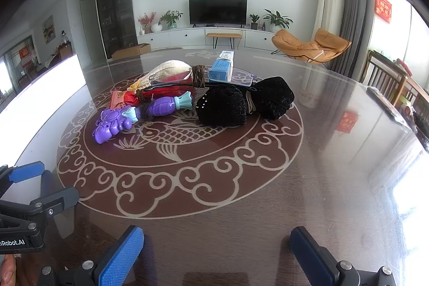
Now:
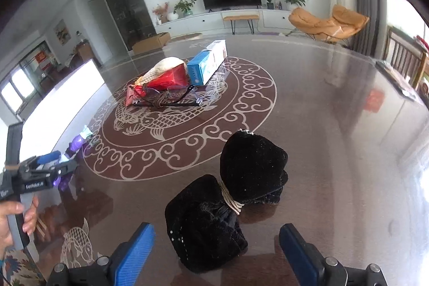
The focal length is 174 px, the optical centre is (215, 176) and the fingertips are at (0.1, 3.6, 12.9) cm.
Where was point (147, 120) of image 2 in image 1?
[150, 131]
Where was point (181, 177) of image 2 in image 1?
[221, 219]
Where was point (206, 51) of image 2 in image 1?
[222, 59]
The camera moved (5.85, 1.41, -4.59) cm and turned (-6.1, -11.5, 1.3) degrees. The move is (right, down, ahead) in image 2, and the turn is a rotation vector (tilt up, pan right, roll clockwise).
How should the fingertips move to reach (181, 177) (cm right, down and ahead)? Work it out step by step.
Match in image 1: (221, 219)
Lens distortion: small
Corrected for the turn = (221, 219) rotated by (6.1, 11.5, -1.3) degrees = (257, 200)
Parallax in x = 257 - 181 = 76 px
Pixels from centre = 257 - 215 = 42 px
Depth = (focal length * move right - pixels from centre * move ahead) / parallax = (174 * 5.85 - 42 * (-4.59)) / 76 = (1017.9 - (-192.78)) / 76 = 1210.68 / 76 = 15.9 cm
Right of the camera = (x - centre x) * depth / focal length = (181 - 215) * 15.9 / 174 = -3.1 cm
Down from the camera = (y - centre y) * depth / focal length = (177 - 176) * 15.9 / 174 = 0.1 cm
From the fingertips = (right, down, depth) - fingertips = (-3.1, 0.1, 15.9) - (0.1, 3.6, 12.9) = (-3.2, -3.5, 3.0) cm
Between the fingers? no
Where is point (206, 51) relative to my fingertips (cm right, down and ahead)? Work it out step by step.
Match in image 1: (222, 59)
Lens distortion: noticeable, but triangulation still works here
Corrected for the turn = (222, 59) rotated by (6.1, 11.5, -1.3) degrees = (257, 25)
Parallax in x = 257 - 206 = 51 px
Pixels from centre = 257 - 215 = 42 px
Depth = (focal length * move right - pixels from centre * move ahead) / parallax = (174 * 5.85 - 42 * (-4.59)) / 51 = (1017.9 - (-192.78)) / 51 = 1210.68 / 51 = 23.7 cm
Right of the camera ~ -1.5 cm
Down from the camera ~ -21.3 cm
From the fingertips = (right, down, depth) - fingertips = (-1.5, -21.3, 23.7) - (0.1, 3.6, 12.9) = (-1.6, -24.9, 10.8) cm
Between the fingers? no
